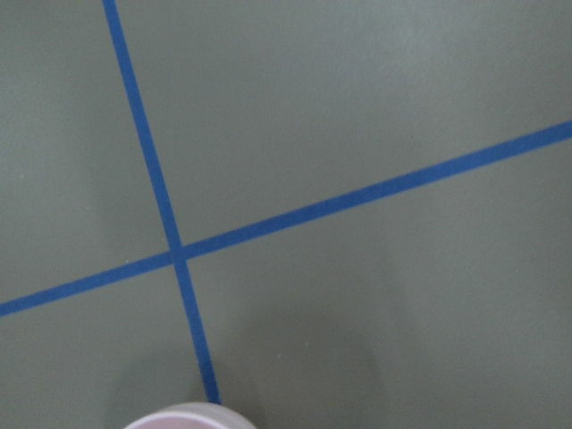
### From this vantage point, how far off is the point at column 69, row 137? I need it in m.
0.318

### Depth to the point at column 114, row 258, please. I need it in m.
0.306

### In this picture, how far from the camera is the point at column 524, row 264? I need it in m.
0.250

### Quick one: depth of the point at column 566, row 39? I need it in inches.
9.8

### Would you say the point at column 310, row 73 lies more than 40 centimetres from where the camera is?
No

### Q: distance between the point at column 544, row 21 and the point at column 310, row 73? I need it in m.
0.147

